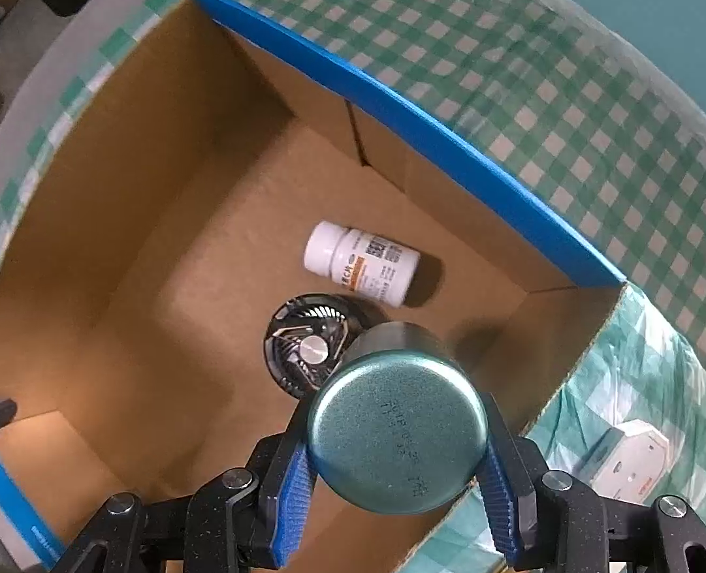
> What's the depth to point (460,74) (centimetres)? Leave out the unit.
57.0
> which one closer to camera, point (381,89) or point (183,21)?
point (381,89)
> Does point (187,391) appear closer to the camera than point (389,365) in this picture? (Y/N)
N
